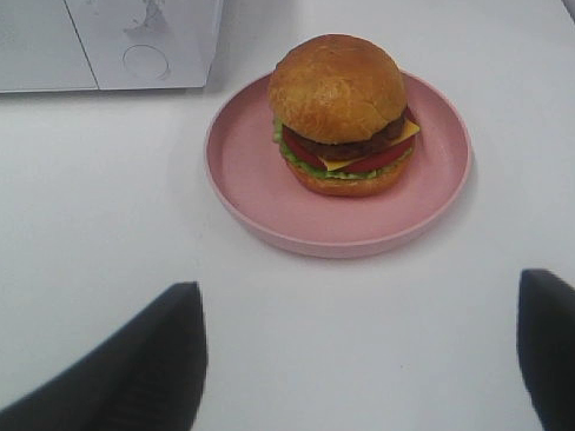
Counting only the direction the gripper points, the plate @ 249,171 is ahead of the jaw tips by 0.335 meters.
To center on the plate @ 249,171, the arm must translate left.
